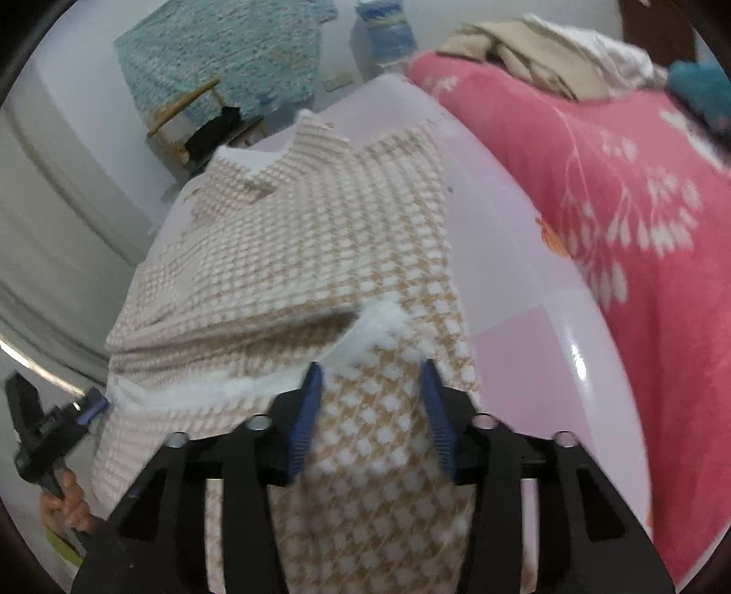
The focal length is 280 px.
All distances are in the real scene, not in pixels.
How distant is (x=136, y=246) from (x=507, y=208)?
5.850ft

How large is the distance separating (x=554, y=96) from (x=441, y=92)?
17.7 centimetres

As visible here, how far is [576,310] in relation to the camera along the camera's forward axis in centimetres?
12.2

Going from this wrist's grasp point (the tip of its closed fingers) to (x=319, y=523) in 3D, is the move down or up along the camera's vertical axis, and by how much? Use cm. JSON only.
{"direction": "down", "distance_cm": 6.7}

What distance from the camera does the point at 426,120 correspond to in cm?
27.0

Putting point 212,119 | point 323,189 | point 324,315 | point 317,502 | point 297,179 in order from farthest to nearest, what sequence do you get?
point 212,119, point 297,179, point 323,189, point 324,315, point 317,502

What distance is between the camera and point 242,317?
0.557 feet

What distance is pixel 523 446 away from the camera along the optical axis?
6.9 centimetres

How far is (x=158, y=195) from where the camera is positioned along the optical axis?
118.2 cm

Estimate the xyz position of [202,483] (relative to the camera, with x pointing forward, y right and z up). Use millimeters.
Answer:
(60, -53, -56)

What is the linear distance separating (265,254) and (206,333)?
75 millimetres

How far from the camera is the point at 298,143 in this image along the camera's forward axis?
0.924 ft

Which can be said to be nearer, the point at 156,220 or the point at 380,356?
the point at 380,356

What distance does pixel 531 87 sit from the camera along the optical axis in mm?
215

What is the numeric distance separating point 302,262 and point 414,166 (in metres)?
0.11

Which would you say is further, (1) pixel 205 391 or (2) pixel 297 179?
(2) pixel 297 179

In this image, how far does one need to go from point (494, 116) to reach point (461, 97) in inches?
3.32

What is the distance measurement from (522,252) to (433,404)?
0.351 ft

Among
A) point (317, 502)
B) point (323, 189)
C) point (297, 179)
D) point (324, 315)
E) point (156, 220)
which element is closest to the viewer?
point (317, 502)

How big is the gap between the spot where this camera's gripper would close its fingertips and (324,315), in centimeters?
4.8

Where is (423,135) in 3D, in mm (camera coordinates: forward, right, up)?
(207, 42, 141)

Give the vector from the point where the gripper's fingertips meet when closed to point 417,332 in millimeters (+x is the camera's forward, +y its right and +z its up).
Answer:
(2, 20, 22)

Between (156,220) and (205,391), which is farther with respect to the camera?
(156,220)

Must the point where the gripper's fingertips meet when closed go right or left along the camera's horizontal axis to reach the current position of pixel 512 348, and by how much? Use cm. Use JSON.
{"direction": "right", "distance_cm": 6.8}

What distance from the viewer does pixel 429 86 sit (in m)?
0.35

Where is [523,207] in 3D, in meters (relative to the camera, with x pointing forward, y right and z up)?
(0.165, 0.103, 0.064)

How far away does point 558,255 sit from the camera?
0.14 meters
